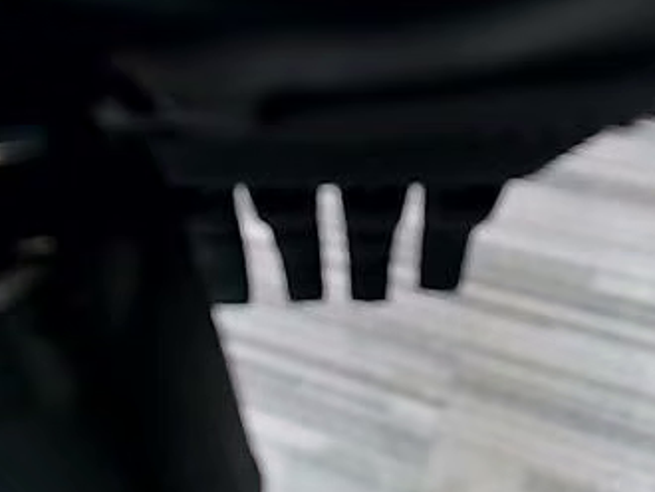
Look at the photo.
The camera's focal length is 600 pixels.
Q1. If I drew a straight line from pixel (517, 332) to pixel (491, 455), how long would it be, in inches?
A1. Around 4.7 in, point to point.

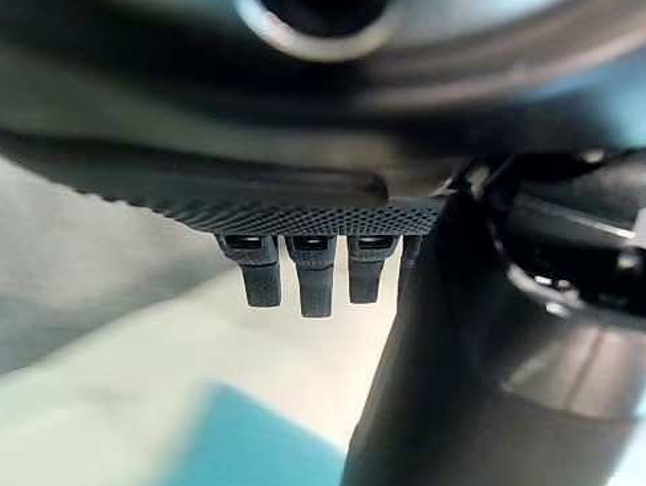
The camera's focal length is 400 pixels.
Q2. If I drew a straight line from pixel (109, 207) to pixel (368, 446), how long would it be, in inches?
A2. Around 16.4 in, point to point.

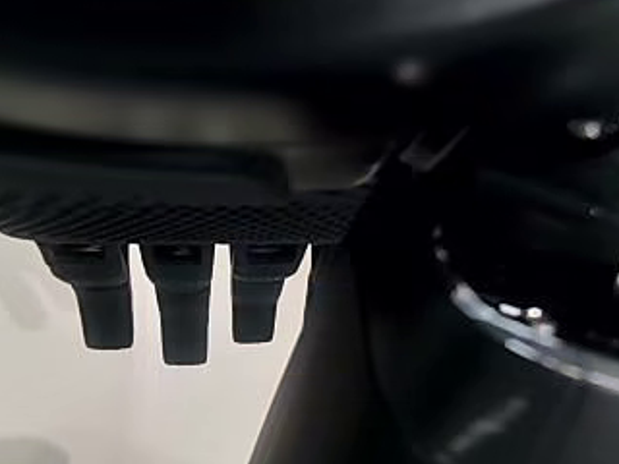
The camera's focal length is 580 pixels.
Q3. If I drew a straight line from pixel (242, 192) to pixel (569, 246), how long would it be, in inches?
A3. Around 1.4 in, point to point.

